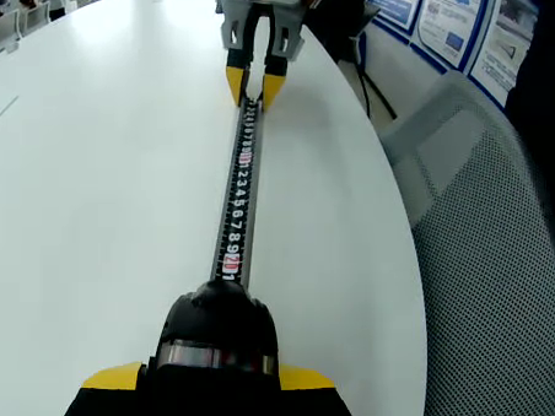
Please report the distance between the lens and the tape measure case @ (211, 334).
7.3 cm
Which object has the greater depth, the spot at (312, 96) or the spot at (60, 265)?
the spot at (312, 96)
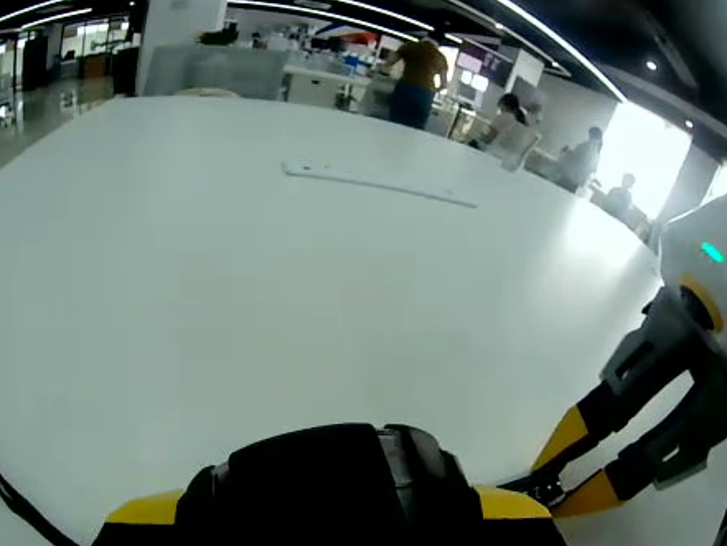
Please report the distance between the lens and the spot at (553, 98).
494.1 cm
Which object has the greater depth, the spot at (119, 271) or the spot at (543, 103)?
the spot at (543, 103)
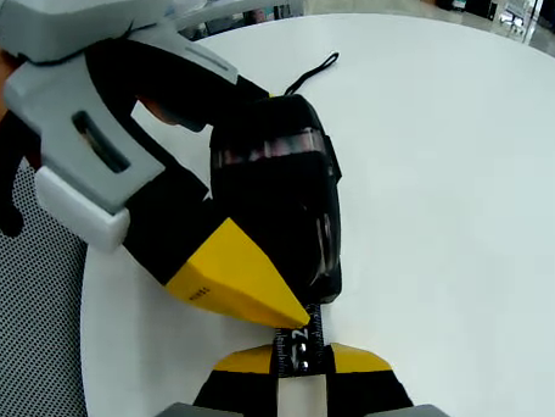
Please report the distance between the lens and the spot at (450, 246).
13.2 cm
Which object has the greater depth, the black plastic tape measure @ (276, 192) or the spot at (247, 334)?
the spot at (247, 334)
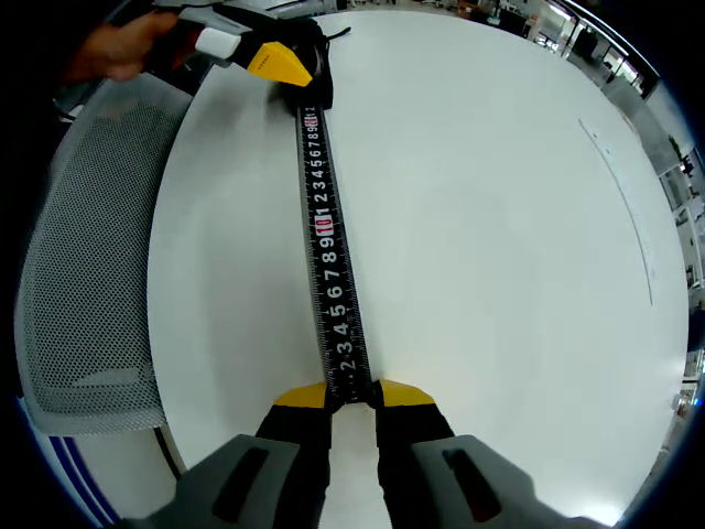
Please report the distance between the lens and the spot at (216, 116).
18.8 cm
Which object has the greater depth, the spot at (177, 292) or the spot at (346, 280)?
the spot at (177, 292)
